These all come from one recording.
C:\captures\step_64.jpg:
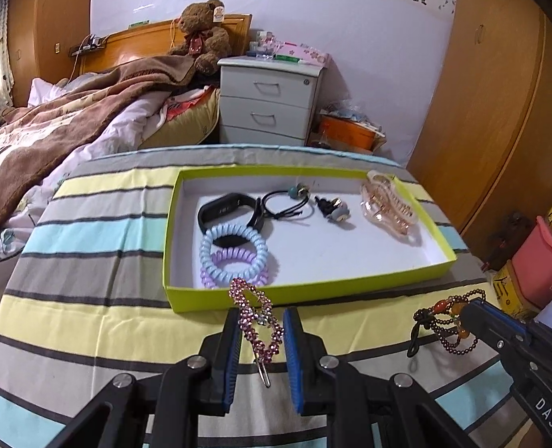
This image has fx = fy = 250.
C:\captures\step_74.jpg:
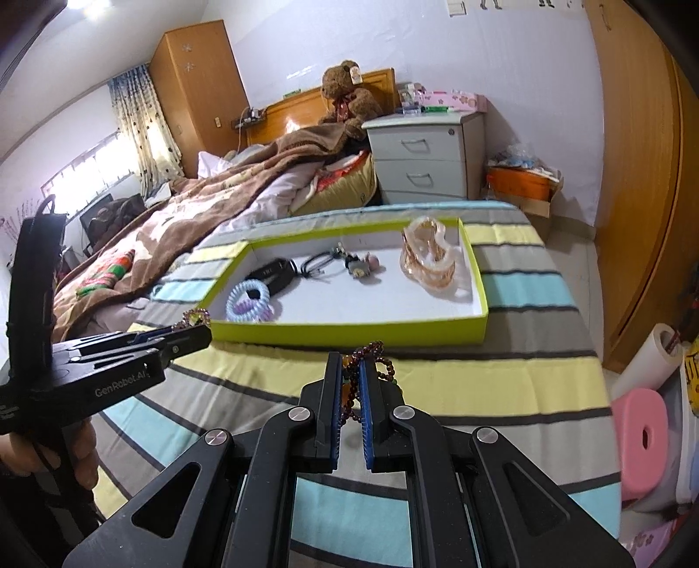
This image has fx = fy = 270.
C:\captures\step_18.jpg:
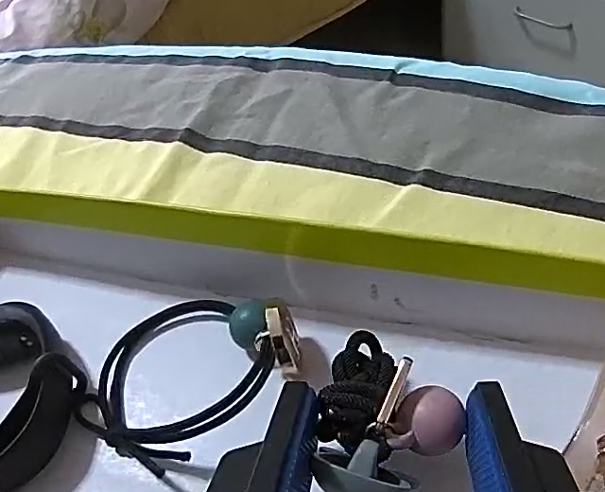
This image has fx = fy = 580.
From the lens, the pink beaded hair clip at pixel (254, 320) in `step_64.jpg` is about 0.119 m away.
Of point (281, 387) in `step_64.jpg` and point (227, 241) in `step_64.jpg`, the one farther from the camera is point (227, 241) in `step_64.jpg`.
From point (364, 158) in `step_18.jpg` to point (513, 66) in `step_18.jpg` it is 0.827 m.
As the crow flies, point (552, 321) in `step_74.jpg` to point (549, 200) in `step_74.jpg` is 1.036 m.
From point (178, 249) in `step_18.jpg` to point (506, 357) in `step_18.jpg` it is 0.093 m.
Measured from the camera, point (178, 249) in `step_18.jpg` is 0.161 m away.
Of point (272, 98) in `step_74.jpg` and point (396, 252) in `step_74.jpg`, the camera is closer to point (396, 252) in `step_74.jpg`.
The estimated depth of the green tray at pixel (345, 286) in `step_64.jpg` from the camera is 0.179 m.
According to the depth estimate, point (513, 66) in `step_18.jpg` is 0.907 m from the camera.
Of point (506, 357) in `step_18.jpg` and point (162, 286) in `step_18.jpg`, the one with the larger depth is point (162, 286) in `step_18.jpg`.
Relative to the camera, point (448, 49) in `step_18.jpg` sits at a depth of 0.983 m.
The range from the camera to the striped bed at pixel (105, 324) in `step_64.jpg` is 0.145 m.
